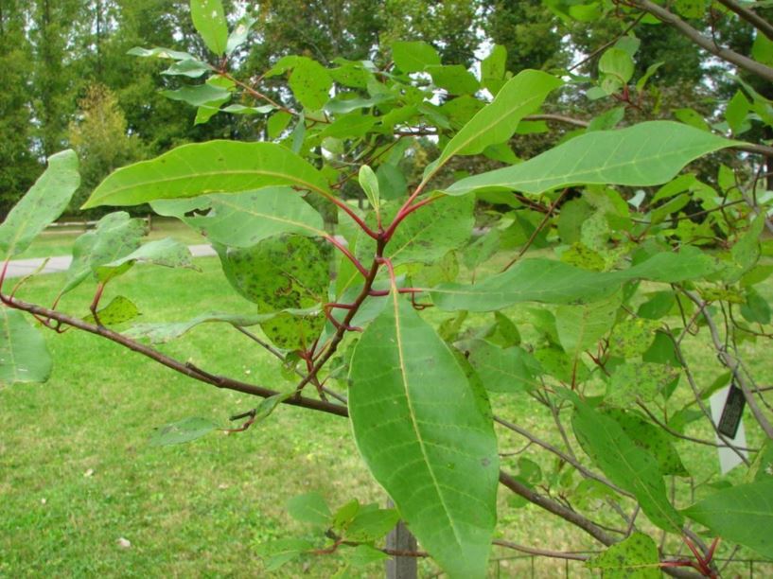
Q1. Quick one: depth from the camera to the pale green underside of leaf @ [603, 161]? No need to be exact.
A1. 0.44 m

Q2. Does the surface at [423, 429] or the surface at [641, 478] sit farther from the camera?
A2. the surface at [641, 478]

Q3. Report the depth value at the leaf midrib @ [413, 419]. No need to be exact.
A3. 0.43 m

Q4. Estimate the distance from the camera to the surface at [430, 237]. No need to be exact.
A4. 0.51 m

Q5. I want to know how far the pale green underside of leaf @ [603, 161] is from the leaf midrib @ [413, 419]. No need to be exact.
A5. 0.13 m

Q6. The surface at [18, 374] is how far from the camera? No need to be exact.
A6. 0.51 m

